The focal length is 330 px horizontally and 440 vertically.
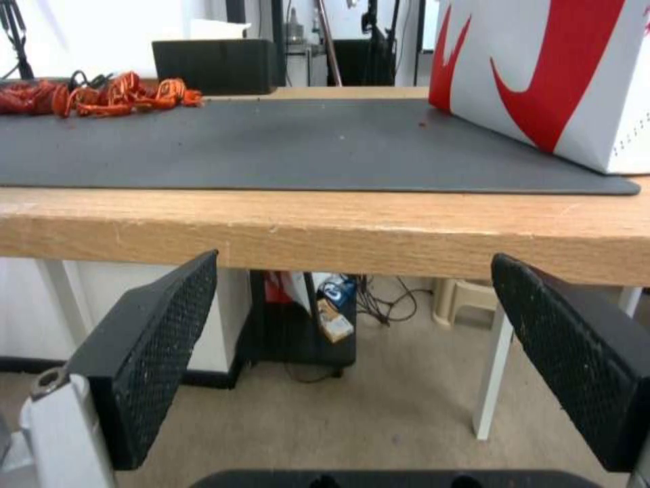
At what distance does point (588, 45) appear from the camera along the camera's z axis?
214mm

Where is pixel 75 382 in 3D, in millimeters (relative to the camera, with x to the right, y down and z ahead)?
(-50, 20, 65)

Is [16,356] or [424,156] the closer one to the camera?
[424,156]

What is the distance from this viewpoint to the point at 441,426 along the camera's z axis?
1.063 m

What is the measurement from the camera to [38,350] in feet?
4.098

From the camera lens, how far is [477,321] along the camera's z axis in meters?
1.466

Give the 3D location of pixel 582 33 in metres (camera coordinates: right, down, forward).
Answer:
(0.172, -0.107, 0.218)

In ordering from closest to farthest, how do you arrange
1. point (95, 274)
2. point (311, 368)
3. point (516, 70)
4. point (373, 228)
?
point (373, 228) < point (516, 70) < point (95, 274) < point (311, 368)

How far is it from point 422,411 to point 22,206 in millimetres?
1130

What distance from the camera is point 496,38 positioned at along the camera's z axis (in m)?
0.295

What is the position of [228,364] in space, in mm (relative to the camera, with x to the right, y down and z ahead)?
(-346, 312, 1172)

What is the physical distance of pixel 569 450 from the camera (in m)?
0.999

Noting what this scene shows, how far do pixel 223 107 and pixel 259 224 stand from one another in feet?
1.273

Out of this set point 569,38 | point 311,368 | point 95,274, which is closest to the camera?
point 569,38

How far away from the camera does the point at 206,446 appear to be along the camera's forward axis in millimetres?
1018

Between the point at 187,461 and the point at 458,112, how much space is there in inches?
40.19

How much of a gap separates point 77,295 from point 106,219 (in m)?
1.104

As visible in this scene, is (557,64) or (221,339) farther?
(221,339)

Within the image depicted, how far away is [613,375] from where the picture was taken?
0.228ft

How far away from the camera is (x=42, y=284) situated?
3.701ft

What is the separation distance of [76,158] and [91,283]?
3.018ft

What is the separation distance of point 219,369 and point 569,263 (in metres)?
1.166

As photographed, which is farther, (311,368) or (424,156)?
(311,368)
